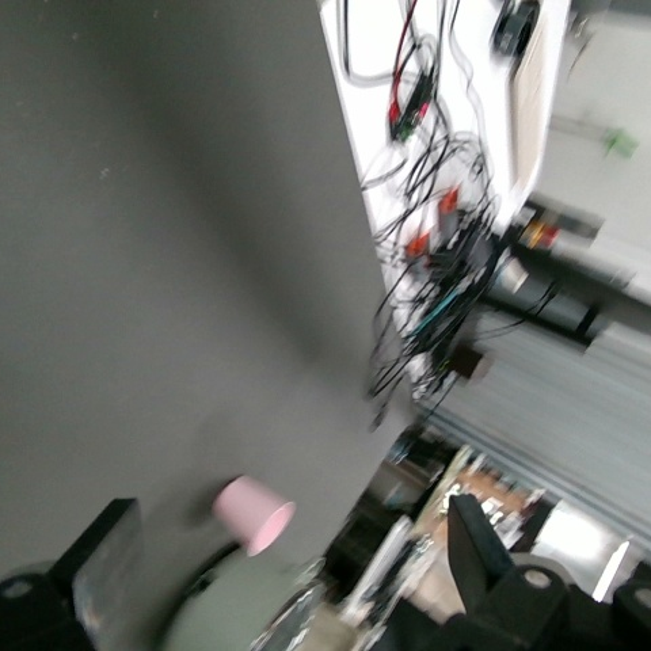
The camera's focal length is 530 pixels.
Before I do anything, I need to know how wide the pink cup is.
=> 9.9 centimeters.
